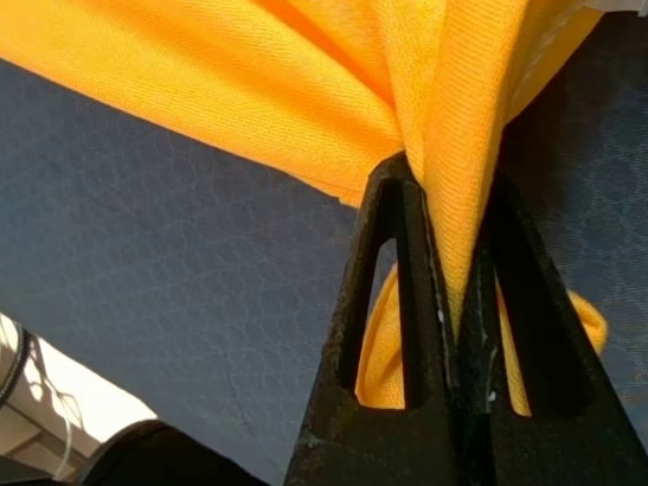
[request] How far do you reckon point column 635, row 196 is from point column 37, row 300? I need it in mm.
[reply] approx 240 millimetres
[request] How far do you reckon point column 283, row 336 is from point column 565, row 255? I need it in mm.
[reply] approx 87 millimetres
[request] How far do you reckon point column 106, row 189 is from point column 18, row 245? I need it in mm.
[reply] approx 74 millimetres
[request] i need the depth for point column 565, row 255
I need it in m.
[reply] Approximately 0.14 metres.
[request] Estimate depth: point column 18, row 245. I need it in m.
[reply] Its depth is about 0.29 metres.
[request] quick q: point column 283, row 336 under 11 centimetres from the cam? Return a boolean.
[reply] false
